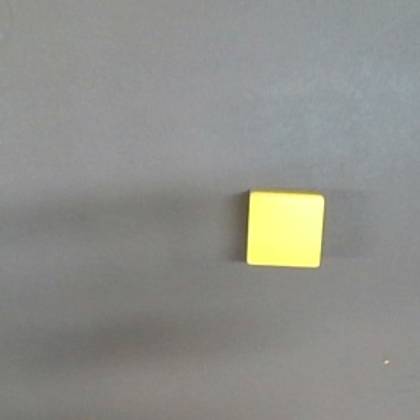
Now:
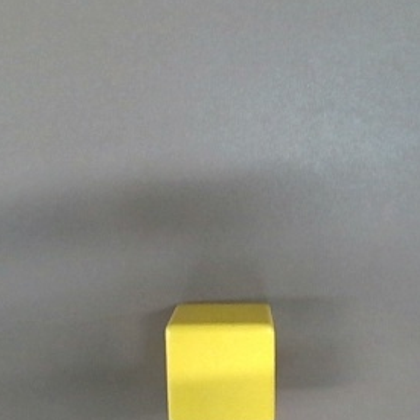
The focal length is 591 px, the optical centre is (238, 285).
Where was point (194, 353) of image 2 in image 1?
[267, 212]
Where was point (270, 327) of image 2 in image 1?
[322, 198]
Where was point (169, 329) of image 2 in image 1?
[252, 195]
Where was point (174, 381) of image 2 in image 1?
[252, 231]
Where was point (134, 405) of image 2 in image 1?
[213, 263]
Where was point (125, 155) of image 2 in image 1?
[222, 78]
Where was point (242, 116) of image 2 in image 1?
[307, 55]
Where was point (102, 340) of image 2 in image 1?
[194, 212]
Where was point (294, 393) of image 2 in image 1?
[329, 260]
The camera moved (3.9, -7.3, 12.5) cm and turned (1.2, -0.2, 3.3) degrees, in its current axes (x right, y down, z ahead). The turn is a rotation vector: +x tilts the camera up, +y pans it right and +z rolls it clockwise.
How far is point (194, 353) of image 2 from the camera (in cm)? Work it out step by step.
Match in image 1: (267, 212)
Lens distortion: small
Corrected for the turn = (267, 212) rotated by (-1.2, 0.2, -3.3) degrees = (265, 223)
Disparity in y = 223 - 353 = -130 px
Pixels from centre = 223 - 285 = -62 px
Depth = (focal length * move down - pixels from centre * move ahead) / disparity = (591 * (-7.3) - (-62) * 12.5) / (-130) = (-4314.3 - (-775)) / (-130) = -3539.3 / (-130) = 27.2 cm
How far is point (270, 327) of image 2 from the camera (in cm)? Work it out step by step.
Match in image 1: (322, 198)
Lens distortion: small
Corrected for the turn = (322, 198) rotated by (-1.2, 0.2, -3.3) degrees = (319, 206)
Disparity in y = 206 - 327 = -121 px
Pixels from centre = 206 - 285 = -79 px
Depth = (focal length * move down - pixels from centre * move ahead) / disparity = (591 * (-7.3) - (-79) * 12.5) / (-121) = (-4314.3 - (-987.5)) / (-121) = -3326.8 / (-121) = 27.5 cm
